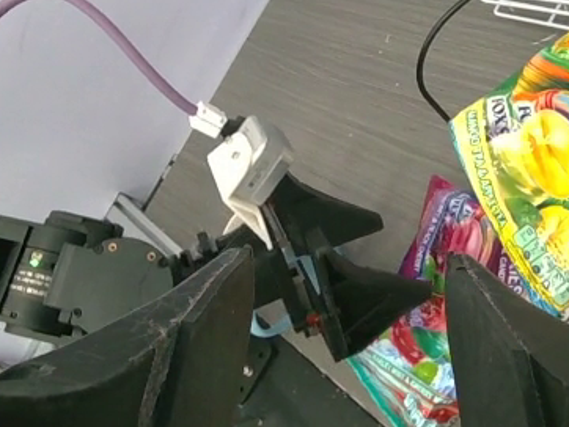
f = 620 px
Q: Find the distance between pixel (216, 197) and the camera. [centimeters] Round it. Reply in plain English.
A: The depth of pixel (216, 197) is 80 centimeters.
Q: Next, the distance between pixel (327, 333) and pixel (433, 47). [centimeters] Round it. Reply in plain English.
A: Between pixel (327, 333) and pixel (433, 47), the distance is 36 centimeters.
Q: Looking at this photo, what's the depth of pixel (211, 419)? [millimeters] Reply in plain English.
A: Pixel (211, 419) has a depth from the camera of 111 millimeters.
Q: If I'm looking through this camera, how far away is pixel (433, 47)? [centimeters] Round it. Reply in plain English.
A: The distance between the lens and pixel (433, 47) is 62 centimeters.
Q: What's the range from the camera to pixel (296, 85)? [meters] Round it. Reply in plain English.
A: Seen from the camera, pixel (296, 85) lies at a depth of 0.74 meters.
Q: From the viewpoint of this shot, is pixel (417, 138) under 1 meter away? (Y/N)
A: Y
